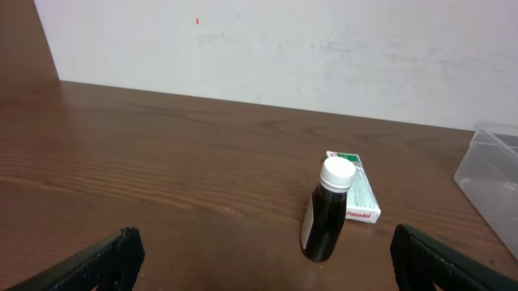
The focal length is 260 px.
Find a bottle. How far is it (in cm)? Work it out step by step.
Pixel: (324, 218)
Edges: (308, 203), (345, 214)
Span in the image = √((345 - 308)² + (214 - 203)²) = 39 px
Actual span ≈ 3.6 cm
Depth = focal length × actual span / span in the image = 260 × 3.6 / 39 = 24.0 cm
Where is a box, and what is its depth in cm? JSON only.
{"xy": [486, 175], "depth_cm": 36.6}
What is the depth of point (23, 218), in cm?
29.4
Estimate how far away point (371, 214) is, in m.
0.321
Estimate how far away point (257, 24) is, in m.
0.529
